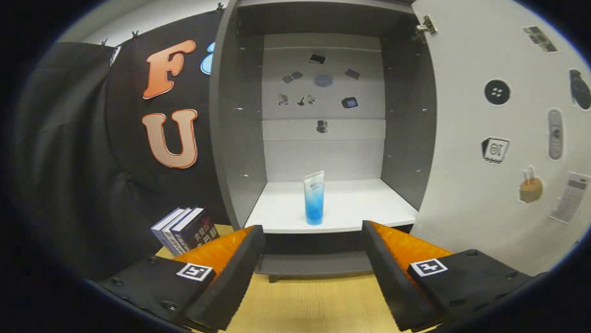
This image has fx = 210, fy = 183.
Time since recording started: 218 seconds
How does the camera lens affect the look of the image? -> Fisheye distortion with dark corners
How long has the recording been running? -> 218 seconds
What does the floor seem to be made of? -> The floor looks like light wood or a wood-look material.
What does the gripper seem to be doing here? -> Reaching toward a tube in a cabinet
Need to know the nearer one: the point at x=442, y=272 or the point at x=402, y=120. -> The point at x=442, y=272
